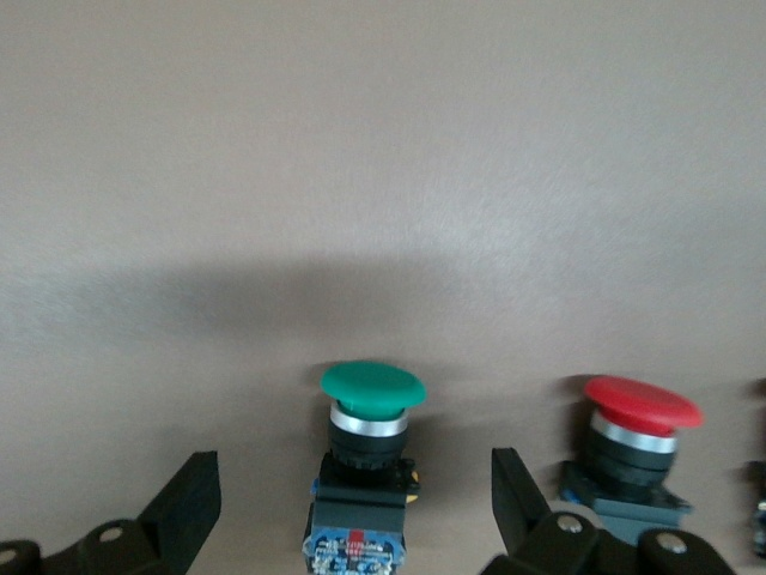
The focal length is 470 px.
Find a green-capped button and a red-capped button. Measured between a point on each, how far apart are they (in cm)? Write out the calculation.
Green-capped button: pixel (372, 386), depth ≈ 16.5 cm
Red-capped button: pixel (640, 407), depth ≈ 15.9 cm
Gap in the image plane ≈ 9.3 cm
Depth gap = 16.5 - 15.9 = 0.6 cm
Distance = √(gap in the image plane² + depth gap²) = √(9.3² + 0.6²) = 9.3 cm
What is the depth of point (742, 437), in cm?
18.8
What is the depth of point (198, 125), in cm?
18.1
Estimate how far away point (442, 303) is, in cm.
18.5
